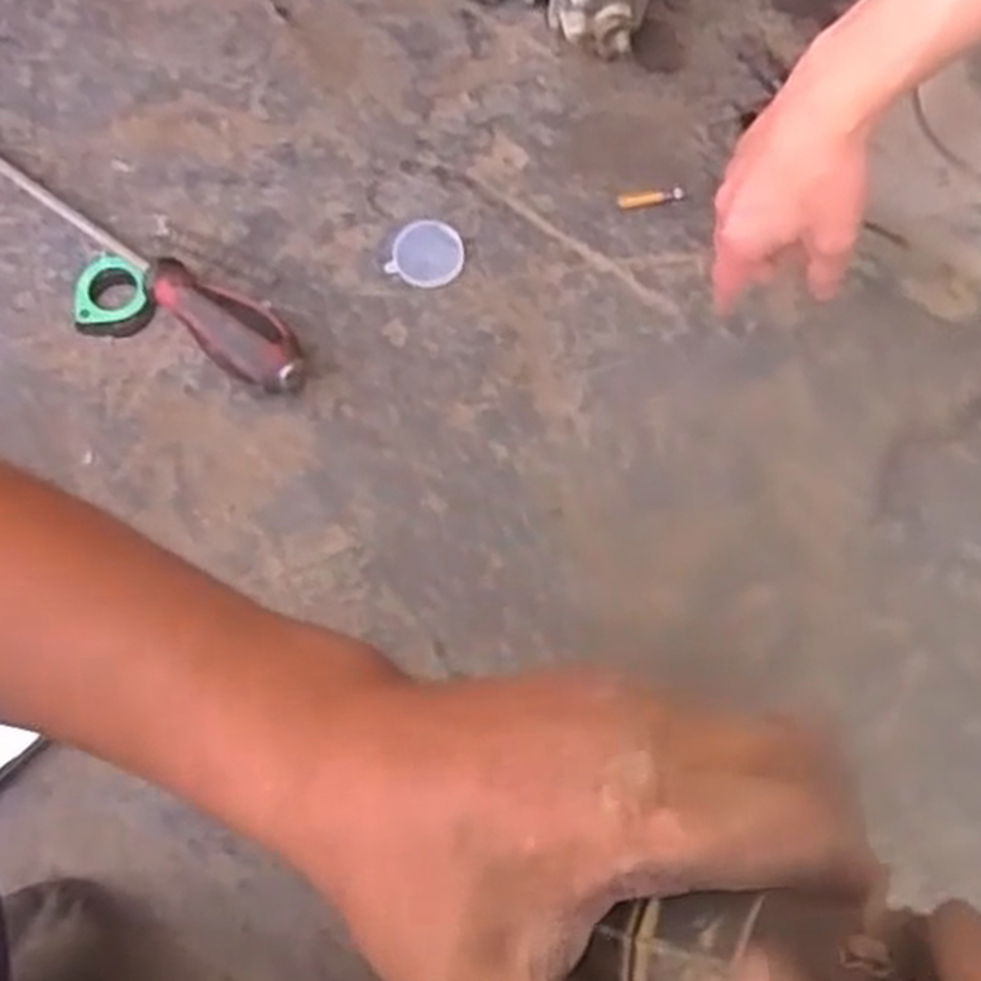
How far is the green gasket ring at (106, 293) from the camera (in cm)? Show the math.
Endpoints: (109, 253), (109, 332)
Real size ≈ 5.1 cm
Size in the image = 332 - 253 = 79 px
Focal length ≈ 1120 px
Depth = focal length × real size / size in the image = 1120 × 5.1 / 79 = 72.3 cm
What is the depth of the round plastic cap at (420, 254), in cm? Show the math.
Endpoints: (385, 263), (466, 262)
Real size ≈ 5.3 cm
Size in the image = √((466 - 385)² + (263 - 262)²) = 81 px
Depth = focal length × real size / size in the image = 1120 × 5.3 / 81 = 73.3 cm
